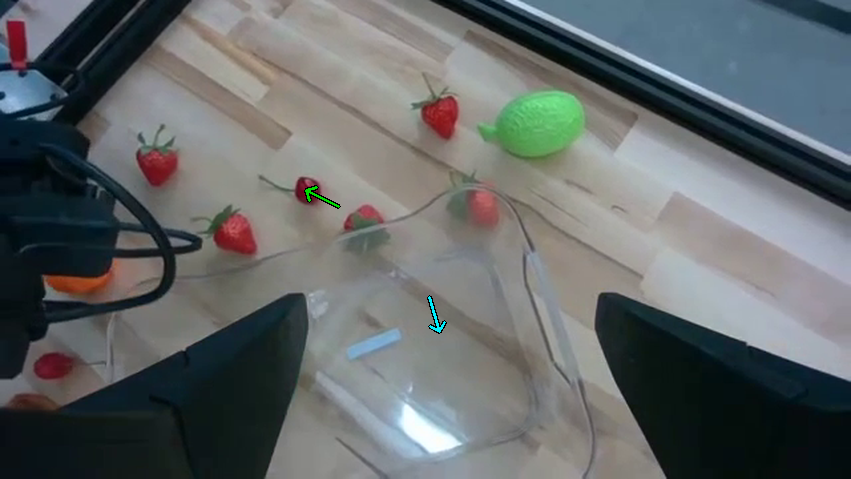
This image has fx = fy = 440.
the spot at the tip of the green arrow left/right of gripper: Left
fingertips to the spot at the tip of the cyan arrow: 23 cm
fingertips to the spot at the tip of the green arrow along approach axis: 26 cm
